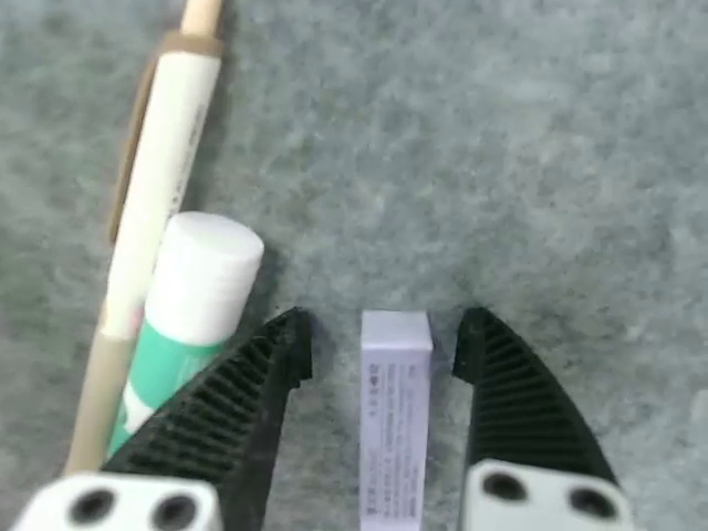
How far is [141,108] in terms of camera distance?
0.102 meters

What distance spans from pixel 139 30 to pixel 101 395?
3.19 inches

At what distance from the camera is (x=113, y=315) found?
11.3 centimetres

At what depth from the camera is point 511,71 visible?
9.7 centimetres

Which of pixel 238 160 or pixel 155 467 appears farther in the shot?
pixel 238 160

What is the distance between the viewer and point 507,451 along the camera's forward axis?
0.276ft

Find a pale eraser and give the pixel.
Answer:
(395, 420)

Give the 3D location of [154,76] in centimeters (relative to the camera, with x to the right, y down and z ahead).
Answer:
(-3.8, -3.6, 9.9)

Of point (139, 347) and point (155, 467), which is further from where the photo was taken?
point (139, 347)

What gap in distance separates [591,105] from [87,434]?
0.134 metres

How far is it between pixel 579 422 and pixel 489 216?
0.043 metres

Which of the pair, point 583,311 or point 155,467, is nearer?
point 155,467

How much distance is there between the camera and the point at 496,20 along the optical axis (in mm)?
94

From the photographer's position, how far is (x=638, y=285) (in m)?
0.112

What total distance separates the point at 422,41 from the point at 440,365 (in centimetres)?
7.3

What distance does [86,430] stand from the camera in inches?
4.81

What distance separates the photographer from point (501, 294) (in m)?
0.114

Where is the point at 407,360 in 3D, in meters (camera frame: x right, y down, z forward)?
(0.013, 0.021, 0.108)
